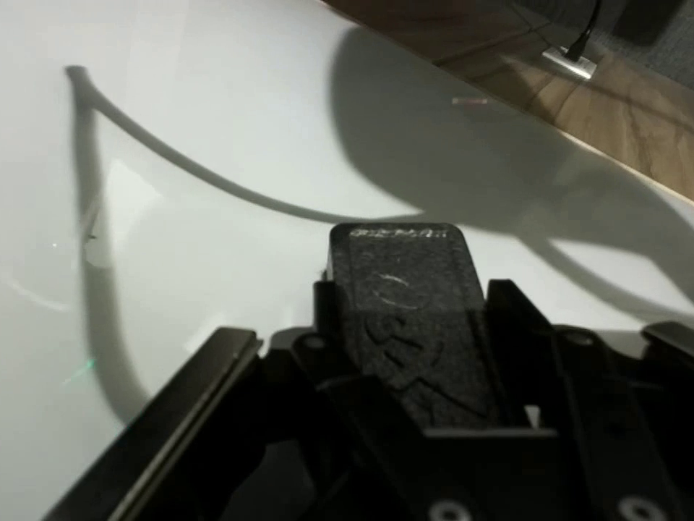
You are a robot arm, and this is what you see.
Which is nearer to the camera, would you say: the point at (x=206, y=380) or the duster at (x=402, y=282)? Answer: point at (x=206, y=380)
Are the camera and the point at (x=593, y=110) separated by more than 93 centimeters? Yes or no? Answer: no
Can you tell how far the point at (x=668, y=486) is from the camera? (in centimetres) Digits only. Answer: 7.7
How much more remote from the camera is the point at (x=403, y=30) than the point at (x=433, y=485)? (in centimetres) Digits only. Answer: 56.1
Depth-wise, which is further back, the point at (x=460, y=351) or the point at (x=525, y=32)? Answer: point at (x=525, y=32)
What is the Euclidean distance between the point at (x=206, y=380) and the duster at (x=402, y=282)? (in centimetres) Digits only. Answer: 7.9
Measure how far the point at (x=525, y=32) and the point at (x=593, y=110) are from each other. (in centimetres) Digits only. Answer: 29.7
